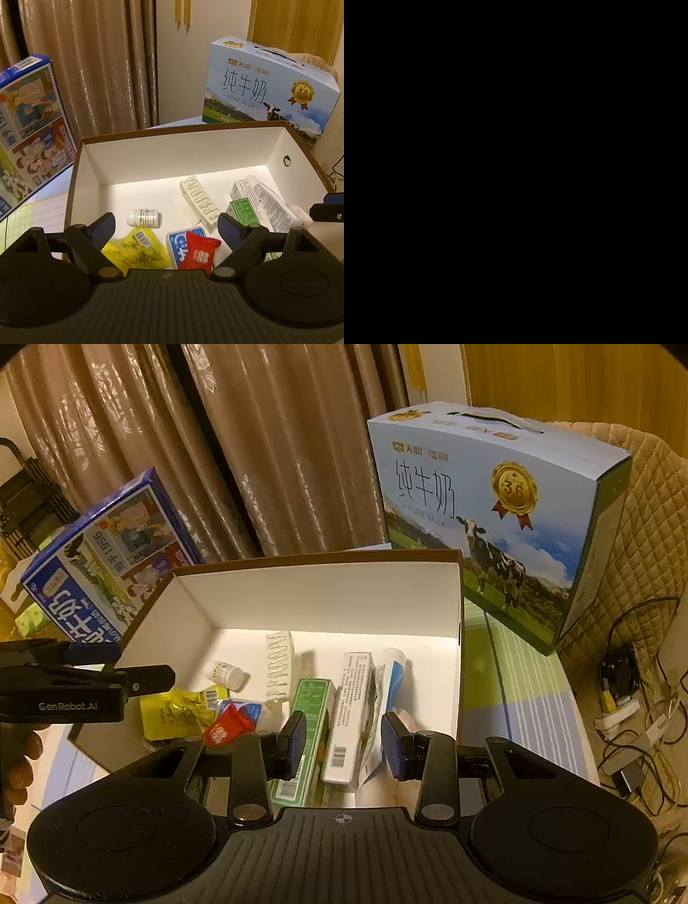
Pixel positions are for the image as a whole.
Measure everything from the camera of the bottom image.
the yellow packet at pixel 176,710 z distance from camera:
314 mm.
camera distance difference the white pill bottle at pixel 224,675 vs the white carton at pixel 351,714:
81 mm.
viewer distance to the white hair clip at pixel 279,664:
319 mm.
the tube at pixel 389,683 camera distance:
280 mm.
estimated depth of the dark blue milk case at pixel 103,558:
371 mm.
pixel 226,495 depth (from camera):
1267 mm.
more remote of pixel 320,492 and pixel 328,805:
Pixel 320,492.
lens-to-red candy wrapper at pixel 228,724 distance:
272 mm.
